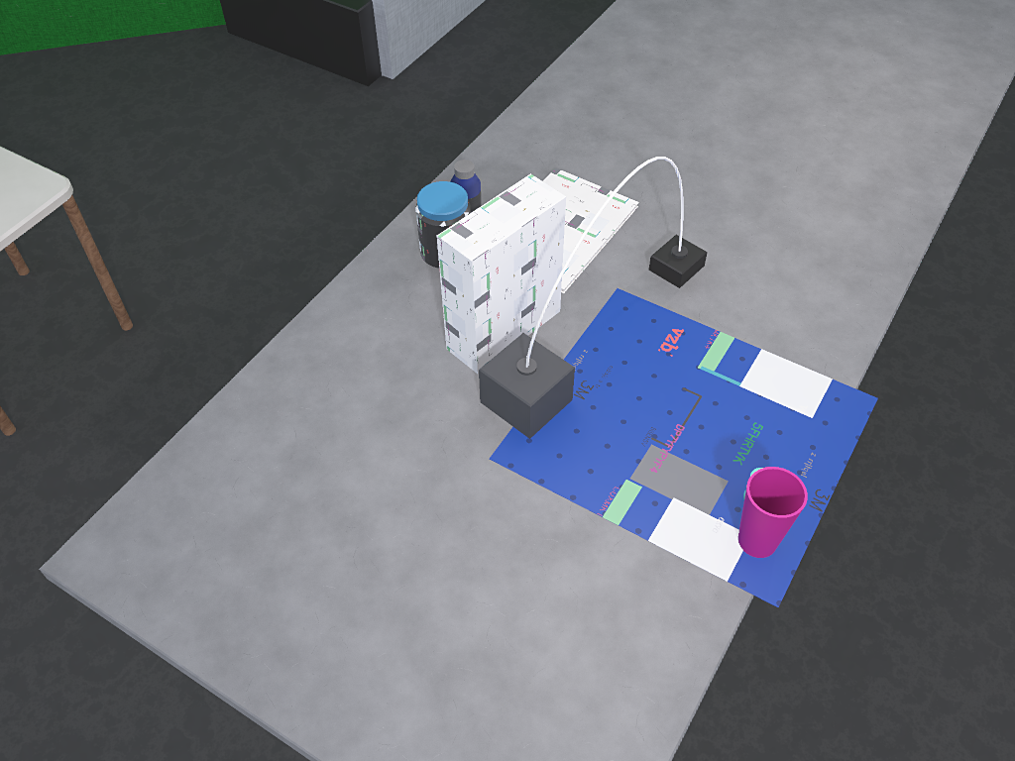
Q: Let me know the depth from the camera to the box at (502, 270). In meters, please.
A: ~1.22 metres
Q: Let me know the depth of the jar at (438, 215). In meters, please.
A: ~1.37 metres
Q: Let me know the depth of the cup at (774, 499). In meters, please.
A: ~1.14 metres
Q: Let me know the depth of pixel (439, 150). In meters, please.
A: ~2.89 metres
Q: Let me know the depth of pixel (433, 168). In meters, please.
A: ~2.84 metres
